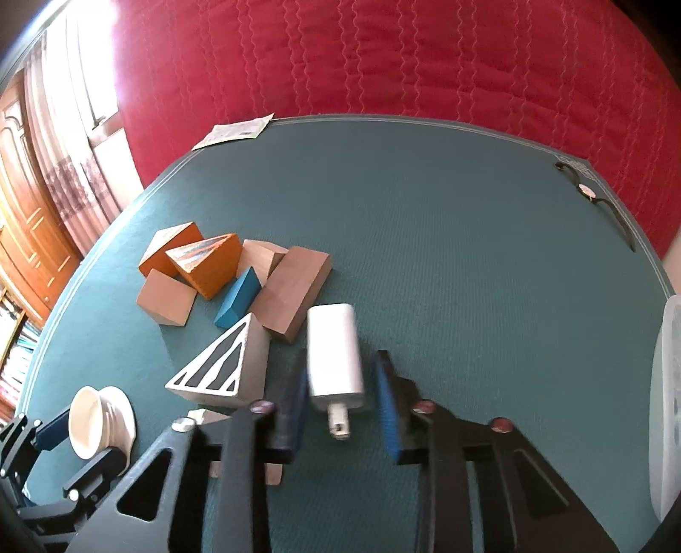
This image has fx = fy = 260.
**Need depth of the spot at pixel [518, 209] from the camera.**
roughly 20.1 centimetres

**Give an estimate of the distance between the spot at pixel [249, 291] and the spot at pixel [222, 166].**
roughly 26.4 centimetres

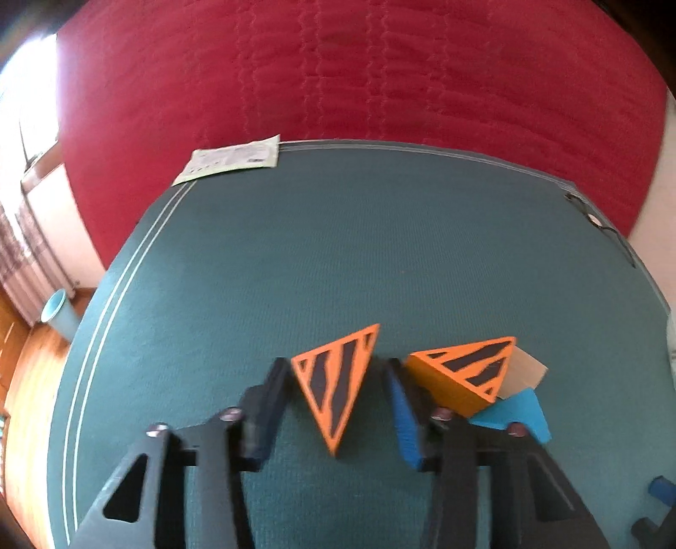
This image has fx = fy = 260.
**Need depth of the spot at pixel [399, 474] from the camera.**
roughly 9.8 centimetres

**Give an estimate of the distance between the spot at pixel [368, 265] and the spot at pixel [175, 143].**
roughly 43.8 centimetres

